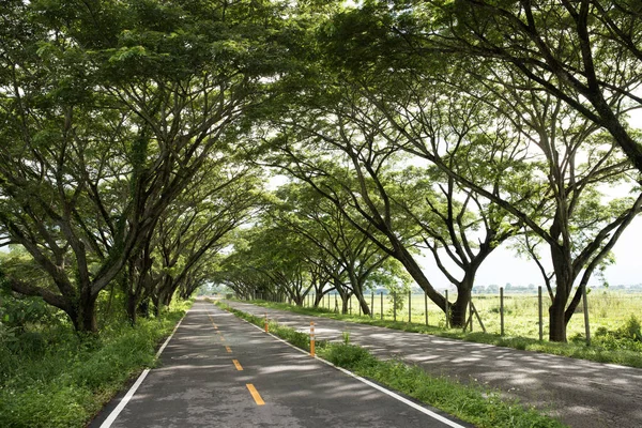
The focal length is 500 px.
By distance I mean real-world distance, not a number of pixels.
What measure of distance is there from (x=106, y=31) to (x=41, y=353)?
896cm

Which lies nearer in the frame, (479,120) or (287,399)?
(287,399)

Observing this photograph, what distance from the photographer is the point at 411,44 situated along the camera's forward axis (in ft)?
42.0

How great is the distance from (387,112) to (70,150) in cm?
1189

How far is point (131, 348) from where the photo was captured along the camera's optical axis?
1354 cm

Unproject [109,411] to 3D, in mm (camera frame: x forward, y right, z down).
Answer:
(7785, -3300, 3083)

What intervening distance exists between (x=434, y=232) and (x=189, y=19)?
2077 centimetres

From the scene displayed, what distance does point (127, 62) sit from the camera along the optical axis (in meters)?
10.5

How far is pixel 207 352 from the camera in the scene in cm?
1584

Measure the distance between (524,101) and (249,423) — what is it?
53.5 feet

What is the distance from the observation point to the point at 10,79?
13930mm

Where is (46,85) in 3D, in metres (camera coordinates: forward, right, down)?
(13.05, -7.18, -3.37)

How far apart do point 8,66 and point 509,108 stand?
56.4 feet

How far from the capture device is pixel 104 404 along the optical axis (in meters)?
8.23

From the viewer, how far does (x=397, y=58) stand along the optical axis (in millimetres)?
13508

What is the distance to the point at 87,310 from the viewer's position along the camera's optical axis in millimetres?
16281

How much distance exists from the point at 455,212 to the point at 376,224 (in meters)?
8.57

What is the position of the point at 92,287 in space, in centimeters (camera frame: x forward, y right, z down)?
(1617, -741, 238)

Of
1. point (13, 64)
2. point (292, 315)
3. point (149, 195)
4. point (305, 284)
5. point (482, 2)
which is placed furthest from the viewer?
point (305, 284)

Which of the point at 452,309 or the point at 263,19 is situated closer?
the point at 263,19

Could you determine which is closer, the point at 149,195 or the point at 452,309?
the point at 149,195

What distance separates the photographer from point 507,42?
1402cm

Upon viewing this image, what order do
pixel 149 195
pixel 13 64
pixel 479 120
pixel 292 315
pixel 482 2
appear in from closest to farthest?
pixel 482 2
pixel 13 64
pixel 149 195
pixel 479 120
pixel 292 315
